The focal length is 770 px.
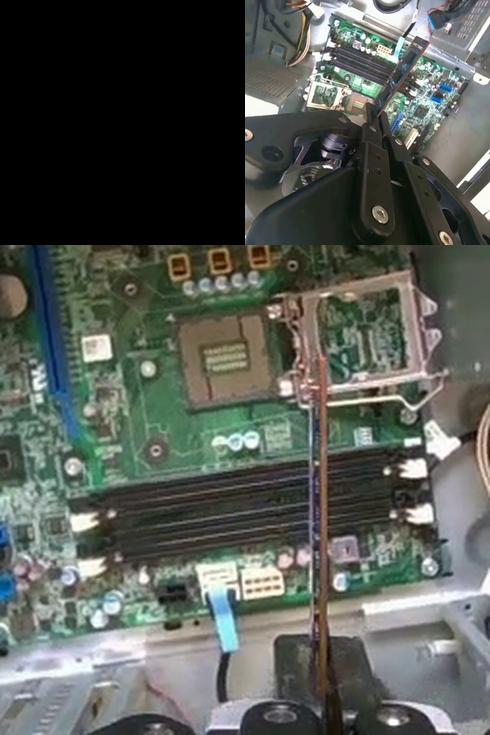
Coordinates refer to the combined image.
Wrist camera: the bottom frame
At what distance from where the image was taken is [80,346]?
1.147 feet

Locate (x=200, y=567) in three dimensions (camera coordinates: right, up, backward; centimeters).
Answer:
(-2.0, -3.5, -36.0)

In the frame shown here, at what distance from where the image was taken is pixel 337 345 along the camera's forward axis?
348 mm

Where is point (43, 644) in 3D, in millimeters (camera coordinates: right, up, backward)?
(-97, -74, -379)

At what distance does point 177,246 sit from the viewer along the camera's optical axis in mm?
343

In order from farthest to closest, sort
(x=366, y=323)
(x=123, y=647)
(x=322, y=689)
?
(x=123, y=647)
(x=366, y=323)
(x=322, y=689)

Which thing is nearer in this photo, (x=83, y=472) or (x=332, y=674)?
(x=332, y=674)

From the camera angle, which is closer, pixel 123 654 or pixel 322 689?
pixel 322 689

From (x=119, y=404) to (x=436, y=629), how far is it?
0.188 m

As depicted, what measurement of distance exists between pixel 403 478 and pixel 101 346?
151 millimetres

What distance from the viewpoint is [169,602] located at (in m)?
0.357

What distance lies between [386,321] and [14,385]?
174 millimetres

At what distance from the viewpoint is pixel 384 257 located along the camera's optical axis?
13.48 inches

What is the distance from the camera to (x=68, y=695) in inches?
13.71

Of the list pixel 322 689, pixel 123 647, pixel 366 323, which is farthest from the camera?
pixel 123 647

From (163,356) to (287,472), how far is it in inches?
3.07

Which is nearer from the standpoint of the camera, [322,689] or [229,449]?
[322,689]

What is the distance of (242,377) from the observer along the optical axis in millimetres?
349

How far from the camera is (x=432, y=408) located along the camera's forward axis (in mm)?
362

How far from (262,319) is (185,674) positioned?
0.177m

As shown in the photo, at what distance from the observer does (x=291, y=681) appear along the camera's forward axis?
14.5cm

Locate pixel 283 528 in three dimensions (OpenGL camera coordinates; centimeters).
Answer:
(1.8, -1.7, -35.4)

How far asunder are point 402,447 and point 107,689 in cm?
17.4
